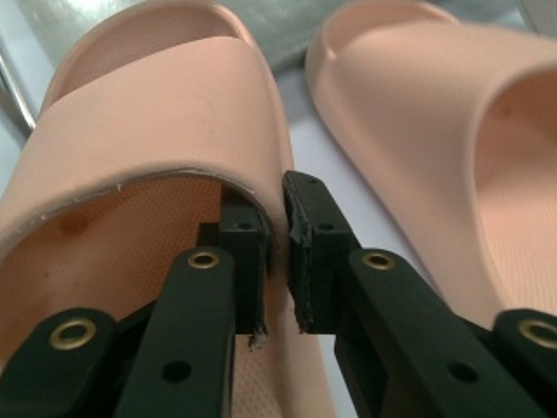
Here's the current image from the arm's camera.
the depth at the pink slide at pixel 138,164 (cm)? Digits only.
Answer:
8.8
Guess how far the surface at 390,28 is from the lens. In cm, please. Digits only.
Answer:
19.1
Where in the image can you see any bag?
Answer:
not in view
